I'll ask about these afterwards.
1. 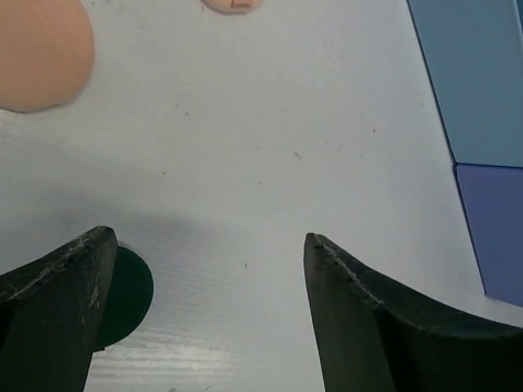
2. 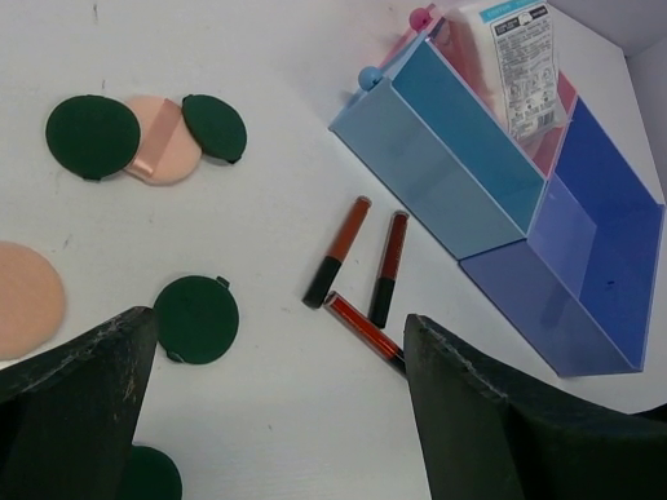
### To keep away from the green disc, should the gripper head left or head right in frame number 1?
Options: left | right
right

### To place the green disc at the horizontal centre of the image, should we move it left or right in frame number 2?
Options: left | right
right

